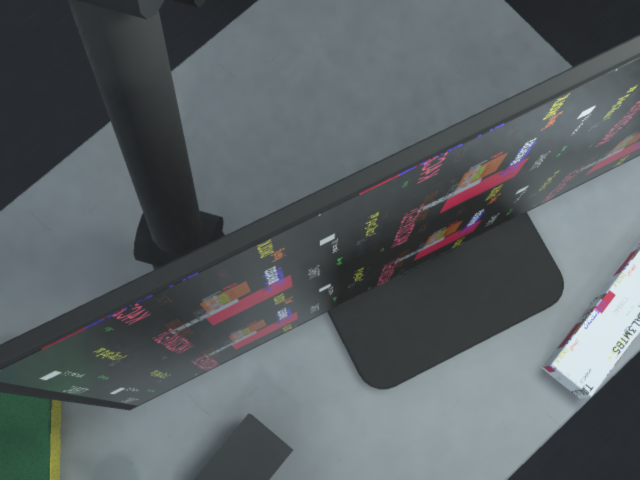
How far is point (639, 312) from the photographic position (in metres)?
0.84

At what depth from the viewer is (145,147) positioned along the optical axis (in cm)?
57.5

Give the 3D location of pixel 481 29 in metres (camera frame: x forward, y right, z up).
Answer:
(0.939, 0.168, 0.219)

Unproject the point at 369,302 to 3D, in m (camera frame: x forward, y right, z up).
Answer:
(0.868, 0.048, -0.060)

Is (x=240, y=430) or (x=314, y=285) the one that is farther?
(x=240, y=430)

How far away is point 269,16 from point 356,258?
17.46 inches

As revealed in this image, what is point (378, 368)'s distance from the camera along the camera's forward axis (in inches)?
33.65

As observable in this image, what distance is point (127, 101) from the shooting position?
0.52 metres

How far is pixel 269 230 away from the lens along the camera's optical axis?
404 mm

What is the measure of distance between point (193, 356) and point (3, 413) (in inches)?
10.88

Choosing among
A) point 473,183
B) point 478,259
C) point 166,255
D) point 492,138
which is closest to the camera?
point 492,138

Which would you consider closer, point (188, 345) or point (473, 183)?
point (473, 183)

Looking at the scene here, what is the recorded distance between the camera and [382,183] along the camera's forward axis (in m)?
0.42

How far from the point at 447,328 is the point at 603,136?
1.023ft

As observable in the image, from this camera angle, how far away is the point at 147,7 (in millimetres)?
424

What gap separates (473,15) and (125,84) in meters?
0.54

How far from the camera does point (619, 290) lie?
0.84m
